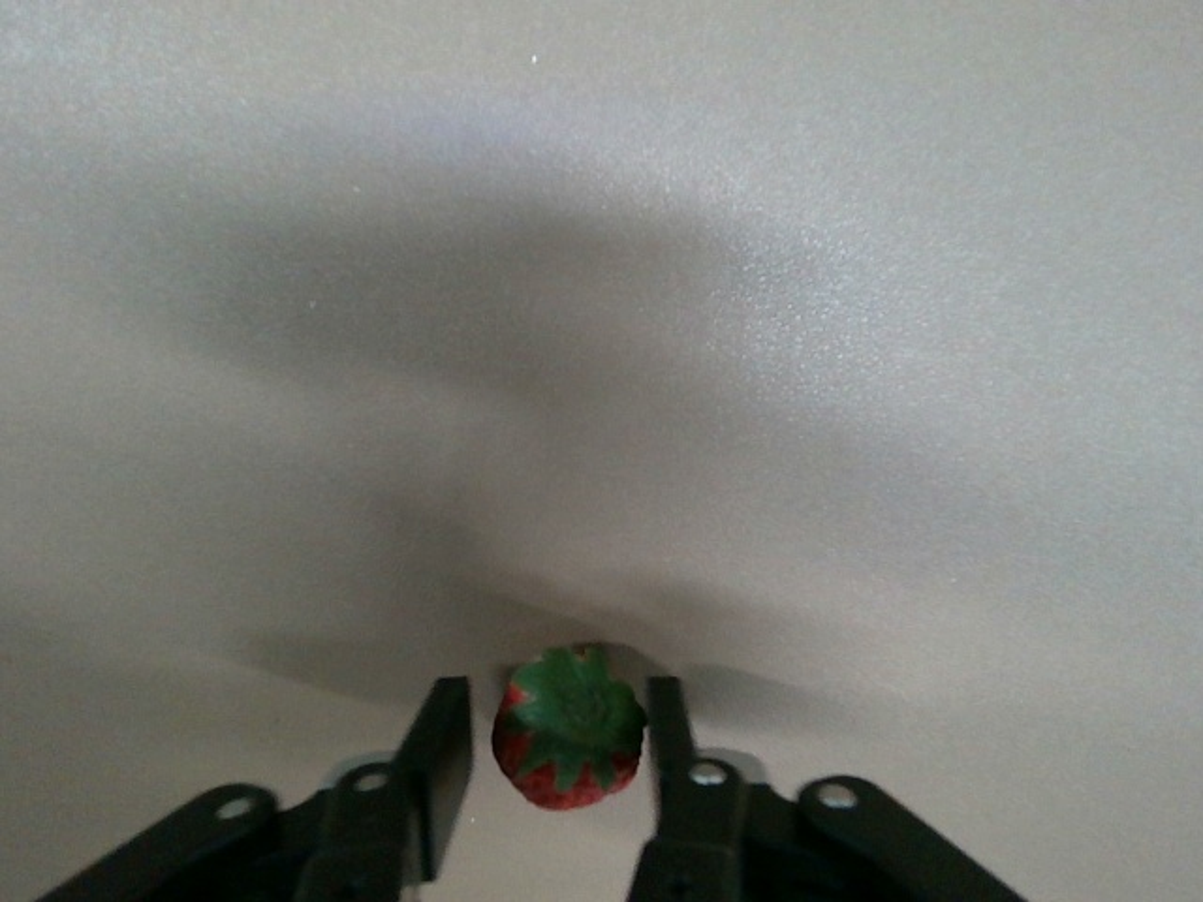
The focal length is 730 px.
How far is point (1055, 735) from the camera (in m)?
0.173
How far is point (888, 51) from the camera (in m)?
0.138
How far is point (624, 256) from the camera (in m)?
0.148
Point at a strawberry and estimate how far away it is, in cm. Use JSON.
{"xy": [570, 722], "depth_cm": 14.9}
